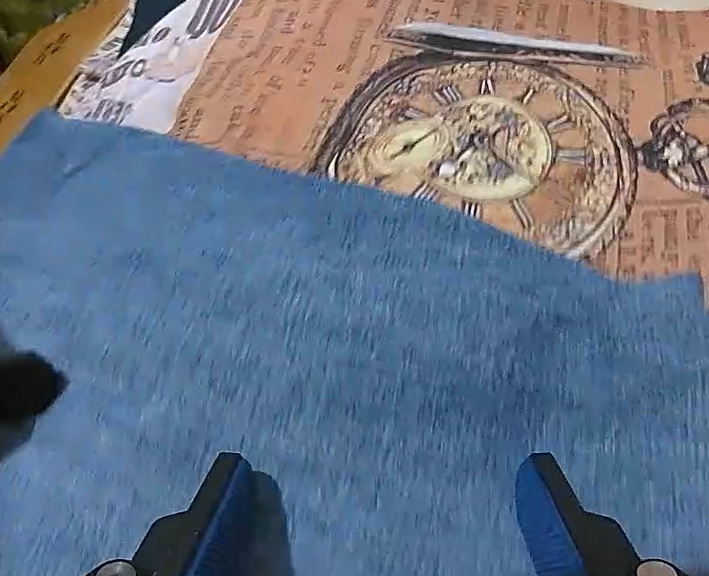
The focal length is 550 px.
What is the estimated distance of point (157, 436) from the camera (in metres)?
0.13

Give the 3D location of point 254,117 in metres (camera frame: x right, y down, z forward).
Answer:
(-0.048, -0.082, 0.254)

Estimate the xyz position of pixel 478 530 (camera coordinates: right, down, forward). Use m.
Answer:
(0.025, 0.050, 0.105)

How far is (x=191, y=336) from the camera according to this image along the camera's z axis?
5.68 inches

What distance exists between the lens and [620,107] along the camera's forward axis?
219mm

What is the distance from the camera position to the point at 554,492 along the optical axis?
3.55 inches

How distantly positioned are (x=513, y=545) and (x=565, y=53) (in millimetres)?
234

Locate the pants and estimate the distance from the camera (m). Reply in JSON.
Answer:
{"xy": [354, 323], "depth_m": 0.138}

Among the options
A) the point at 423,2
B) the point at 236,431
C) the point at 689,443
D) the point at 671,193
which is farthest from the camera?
the point at 423,2

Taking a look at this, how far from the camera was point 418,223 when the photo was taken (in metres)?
0.16

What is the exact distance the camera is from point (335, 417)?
12.4 centimetres

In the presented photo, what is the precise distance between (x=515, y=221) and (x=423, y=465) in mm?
110

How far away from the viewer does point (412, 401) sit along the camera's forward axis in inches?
4.86

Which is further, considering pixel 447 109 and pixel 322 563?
pixel 447 109

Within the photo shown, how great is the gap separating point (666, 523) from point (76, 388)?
0.15 m

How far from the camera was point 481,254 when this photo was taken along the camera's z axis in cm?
14.7

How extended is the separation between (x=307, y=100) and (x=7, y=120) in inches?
26.17

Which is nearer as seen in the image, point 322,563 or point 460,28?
point 322,563
